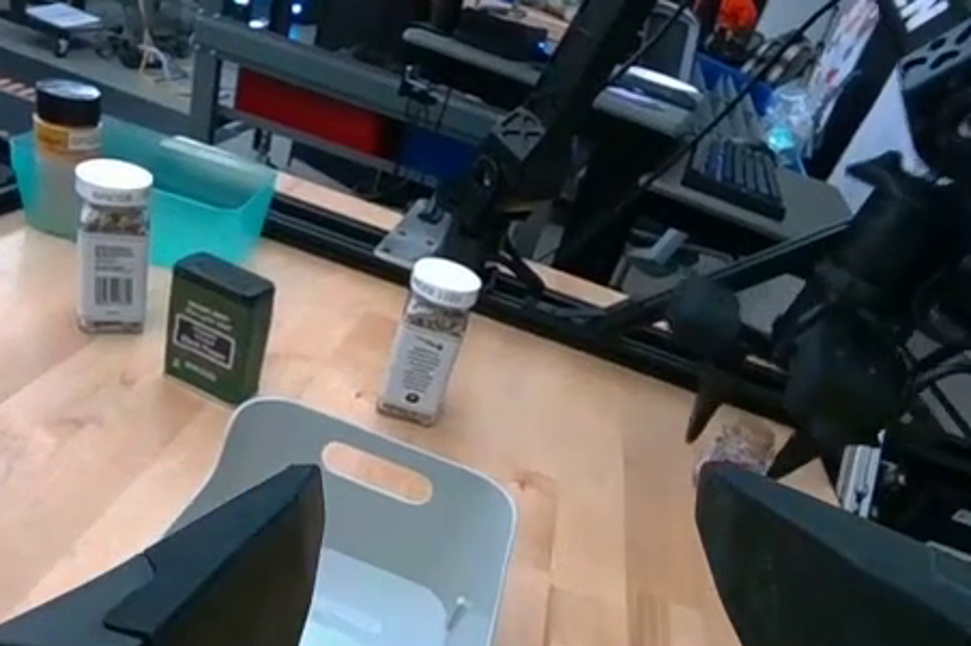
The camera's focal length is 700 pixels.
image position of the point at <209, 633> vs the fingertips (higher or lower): lower
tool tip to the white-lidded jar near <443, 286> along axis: 331 mm
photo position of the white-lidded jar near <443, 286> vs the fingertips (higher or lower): higher
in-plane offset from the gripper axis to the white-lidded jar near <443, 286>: 8 mm left; 38 mm down
